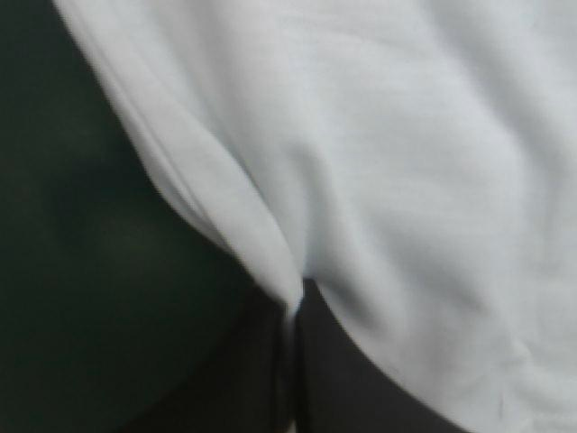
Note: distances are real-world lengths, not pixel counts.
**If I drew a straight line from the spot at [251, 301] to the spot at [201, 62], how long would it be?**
5.4 cm

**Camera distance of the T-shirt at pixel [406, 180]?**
10.4 cm

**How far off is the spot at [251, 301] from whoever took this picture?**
10.2 cm

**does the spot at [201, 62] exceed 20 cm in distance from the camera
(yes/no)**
no

